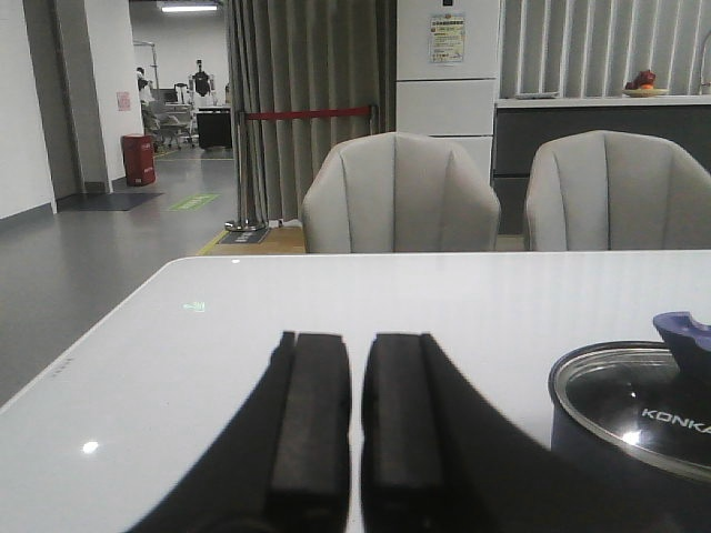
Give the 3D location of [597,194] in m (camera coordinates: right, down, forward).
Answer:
(0.578, -0.113, 1.317)

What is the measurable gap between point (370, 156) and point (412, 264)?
54.3cm

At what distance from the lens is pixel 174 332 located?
63.4 centimetres

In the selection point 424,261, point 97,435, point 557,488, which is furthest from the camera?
point 424,261

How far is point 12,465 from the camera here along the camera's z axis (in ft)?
1.368

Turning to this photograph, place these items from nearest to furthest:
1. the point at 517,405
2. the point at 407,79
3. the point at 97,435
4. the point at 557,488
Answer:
1. the point at 557,488
2. the point at 97,435
3. the point at 517,405
4. the point at 407,79

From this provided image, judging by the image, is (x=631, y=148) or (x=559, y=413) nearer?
(x=559, y=413)

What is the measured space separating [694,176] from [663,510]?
3.833 feet

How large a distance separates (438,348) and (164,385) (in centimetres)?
47.0

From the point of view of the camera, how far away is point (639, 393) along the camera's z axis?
32.1cm

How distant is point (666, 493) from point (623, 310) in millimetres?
442

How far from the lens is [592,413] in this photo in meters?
0.310

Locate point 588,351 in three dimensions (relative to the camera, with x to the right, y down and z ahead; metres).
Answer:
(0.172, 0.081, 0.407)

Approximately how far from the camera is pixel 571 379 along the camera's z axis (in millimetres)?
359

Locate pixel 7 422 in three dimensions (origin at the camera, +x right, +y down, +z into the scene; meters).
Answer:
(-0.292, 0.151, 0.458)

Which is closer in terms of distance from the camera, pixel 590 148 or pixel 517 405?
pixel 517 405

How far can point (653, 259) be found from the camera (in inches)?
34.22

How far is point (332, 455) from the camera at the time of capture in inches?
3.22

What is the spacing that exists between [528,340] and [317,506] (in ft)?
1.885

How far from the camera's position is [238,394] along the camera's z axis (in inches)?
20.09

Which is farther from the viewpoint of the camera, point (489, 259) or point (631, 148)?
point (631, 148)

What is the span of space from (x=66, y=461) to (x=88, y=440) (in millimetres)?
24

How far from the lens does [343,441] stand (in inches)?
3.41
